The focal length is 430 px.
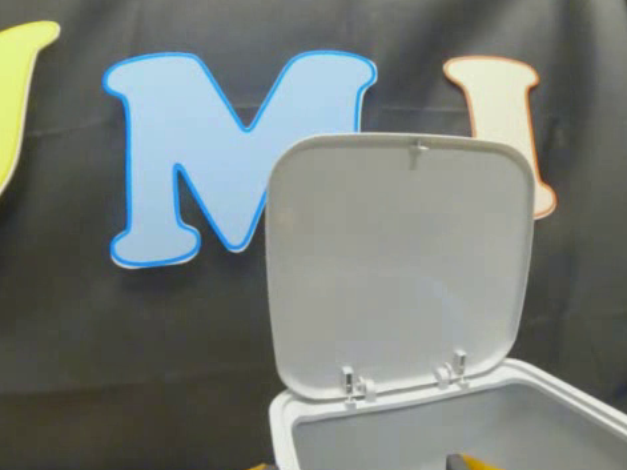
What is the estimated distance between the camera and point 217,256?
2.030 ft

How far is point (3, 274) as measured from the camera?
531 millimetres

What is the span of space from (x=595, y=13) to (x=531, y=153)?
50.7 cm

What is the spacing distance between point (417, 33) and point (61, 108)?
2.050 ft

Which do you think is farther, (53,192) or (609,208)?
(609,208)

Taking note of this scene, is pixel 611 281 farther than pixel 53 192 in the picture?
Yes

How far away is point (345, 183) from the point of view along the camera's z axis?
0.993 ft

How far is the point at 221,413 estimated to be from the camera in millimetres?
612

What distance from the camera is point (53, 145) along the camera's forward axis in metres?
0.557

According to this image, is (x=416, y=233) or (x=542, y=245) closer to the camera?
(x=416, y=233)

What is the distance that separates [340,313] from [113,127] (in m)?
0.490

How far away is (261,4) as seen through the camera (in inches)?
24.92

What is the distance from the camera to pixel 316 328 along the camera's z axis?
0.316 meters

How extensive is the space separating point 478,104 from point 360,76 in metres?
0.230

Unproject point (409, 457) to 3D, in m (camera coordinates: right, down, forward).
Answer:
(0.083, 0.225, 0.327)

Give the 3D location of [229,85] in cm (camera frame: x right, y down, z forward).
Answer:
(-13.3, -26.5, 62.4)

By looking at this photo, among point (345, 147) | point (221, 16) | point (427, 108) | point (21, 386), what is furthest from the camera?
point (427, 108)

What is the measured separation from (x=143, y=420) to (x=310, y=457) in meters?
0.410

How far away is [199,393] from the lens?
60.5cm

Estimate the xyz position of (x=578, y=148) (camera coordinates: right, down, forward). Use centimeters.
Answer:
(54.1, -22.0, 74.9)

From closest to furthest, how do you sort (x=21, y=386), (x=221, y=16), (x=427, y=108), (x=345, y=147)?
(x=345, y=147) → (x=21, y=386) → (x=221, y=16) → (x=427, y=108)

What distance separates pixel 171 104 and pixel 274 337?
46.8 cm

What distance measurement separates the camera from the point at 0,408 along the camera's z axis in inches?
20.06
